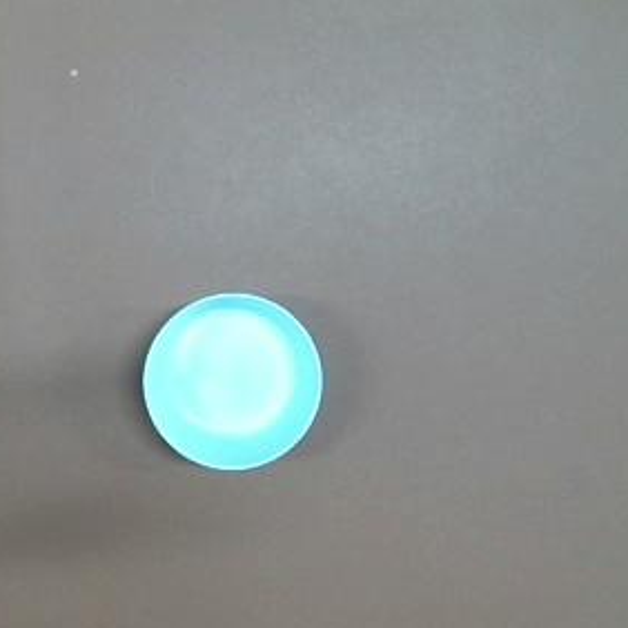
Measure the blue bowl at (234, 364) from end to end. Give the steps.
True size: about 12.2 cm
Opposite edges: (143, 381), (321, 381)
Apparent size = 321 - 143 = 178 px
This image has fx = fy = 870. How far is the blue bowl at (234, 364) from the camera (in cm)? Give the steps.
Depth = focal length * true size / apparent size = 870 * 12.2 / 178 = 59.6 cm
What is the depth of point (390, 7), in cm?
57.0
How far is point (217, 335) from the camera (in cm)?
60.4
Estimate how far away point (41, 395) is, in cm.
62.8
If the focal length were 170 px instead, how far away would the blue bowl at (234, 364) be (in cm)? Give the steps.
Depth = focal length * true size / apparent size = 170 * 12.2 / 178 = 11.7 cm
